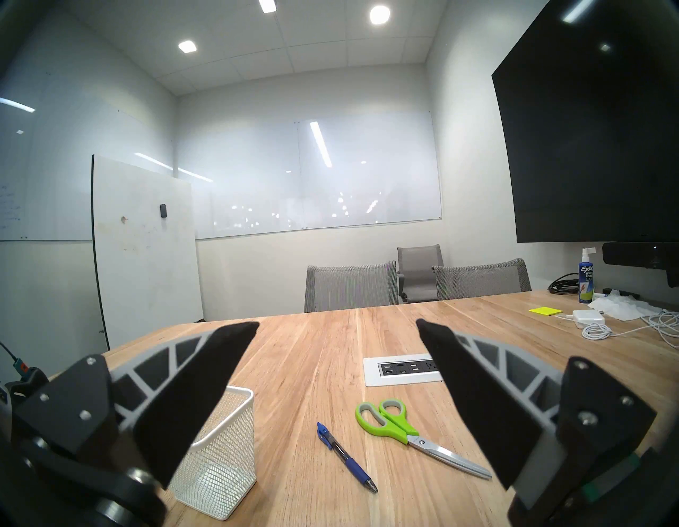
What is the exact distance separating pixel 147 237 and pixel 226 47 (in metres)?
1.96

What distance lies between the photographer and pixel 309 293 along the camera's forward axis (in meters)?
1.28

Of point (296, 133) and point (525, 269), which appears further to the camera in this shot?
point (296, 133)

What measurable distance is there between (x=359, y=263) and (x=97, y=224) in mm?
2286

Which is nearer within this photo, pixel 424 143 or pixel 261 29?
pixel 261 29

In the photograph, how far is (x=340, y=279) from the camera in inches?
49.74

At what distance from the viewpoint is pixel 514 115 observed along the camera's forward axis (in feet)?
3.69

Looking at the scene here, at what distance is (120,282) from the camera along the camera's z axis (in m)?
1.72

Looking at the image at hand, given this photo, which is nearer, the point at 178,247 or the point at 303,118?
the point at 178,247

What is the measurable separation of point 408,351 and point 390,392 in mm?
177

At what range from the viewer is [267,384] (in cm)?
47.8

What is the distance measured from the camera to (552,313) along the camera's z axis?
0.69 metres

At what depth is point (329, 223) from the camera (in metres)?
2.77

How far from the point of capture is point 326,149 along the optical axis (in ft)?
9.05

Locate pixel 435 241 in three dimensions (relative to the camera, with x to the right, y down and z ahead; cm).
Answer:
(105.7, -16.9, 269.6)

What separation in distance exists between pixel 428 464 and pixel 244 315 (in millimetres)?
2866

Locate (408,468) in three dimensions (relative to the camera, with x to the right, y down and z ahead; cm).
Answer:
(8.1, 23.7, 25.5)
